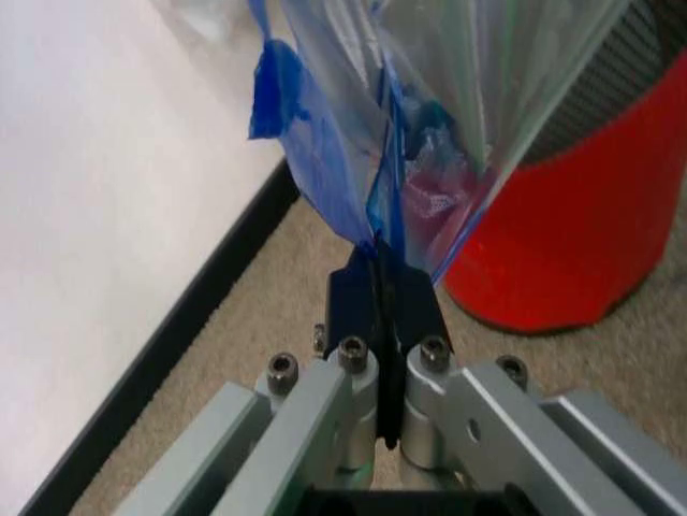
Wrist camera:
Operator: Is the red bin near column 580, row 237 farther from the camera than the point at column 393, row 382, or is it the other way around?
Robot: The red bin near column 580, row 237 is farther.
